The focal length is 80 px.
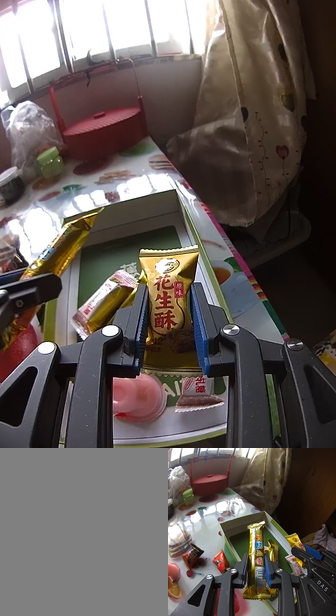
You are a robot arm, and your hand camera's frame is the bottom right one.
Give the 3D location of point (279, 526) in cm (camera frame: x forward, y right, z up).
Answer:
(21.9, 7.7, 1.7)

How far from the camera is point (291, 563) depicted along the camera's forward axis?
0.170m

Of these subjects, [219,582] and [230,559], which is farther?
[230,559]

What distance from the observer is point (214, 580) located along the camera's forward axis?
0.210ft

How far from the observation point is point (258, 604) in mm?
114

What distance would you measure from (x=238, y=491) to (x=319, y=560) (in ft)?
2.152

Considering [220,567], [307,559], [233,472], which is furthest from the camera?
[233,472]

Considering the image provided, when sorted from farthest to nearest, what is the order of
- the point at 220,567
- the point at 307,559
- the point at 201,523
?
1. the point at 201,523
2. the point at 220,567
3. the point at 307,559

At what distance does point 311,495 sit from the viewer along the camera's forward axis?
0.567 m

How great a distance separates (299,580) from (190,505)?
0.410 m

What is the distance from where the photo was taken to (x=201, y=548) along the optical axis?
0.556 feet

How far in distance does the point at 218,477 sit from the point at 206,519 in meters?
0.289

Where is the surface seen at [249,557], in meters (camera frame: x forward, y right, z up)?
(0.106, -0.003, -0.034)

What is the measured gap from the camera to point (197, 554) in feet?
0.461

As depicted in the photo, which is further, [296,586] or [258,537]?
[258,537]

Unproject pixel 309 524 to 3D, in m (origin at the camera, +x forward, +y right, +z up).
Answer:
(0.719, 0.617, 0.086)

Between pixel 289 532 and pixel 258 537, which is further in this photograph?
pixel 289 532

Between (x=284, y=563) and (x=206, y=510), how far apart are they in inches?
12.22

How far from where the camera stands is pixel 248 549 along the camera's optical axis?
193mm

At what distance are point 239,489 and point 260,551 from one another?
2.009 feet

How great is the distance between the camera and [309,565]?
0.285 feet

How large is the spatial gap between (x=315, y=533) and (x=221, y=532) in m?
0.899

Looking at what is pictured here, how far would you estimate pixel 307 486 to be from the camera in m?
0.551
